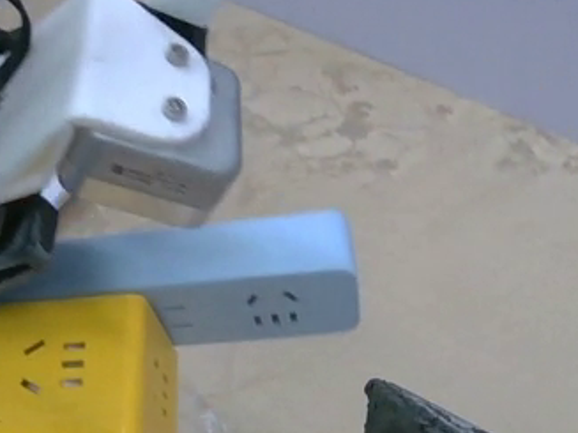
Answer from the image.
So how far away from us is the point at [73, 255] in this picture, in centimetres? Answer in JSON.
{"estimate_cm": 27}
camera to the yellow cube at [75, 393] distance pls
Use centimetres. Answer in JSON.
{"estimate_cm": 23}
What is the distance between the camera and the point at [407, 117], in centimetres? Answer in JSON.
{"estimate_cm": 65}
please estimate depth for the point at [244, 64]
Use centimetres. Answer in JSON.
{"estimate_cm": 70}
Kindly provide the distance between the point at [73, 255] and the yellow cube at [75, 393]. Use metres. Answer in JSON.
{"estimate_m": 0.06}
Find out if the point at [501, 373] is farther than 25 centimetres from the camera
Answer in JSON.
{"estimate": true}
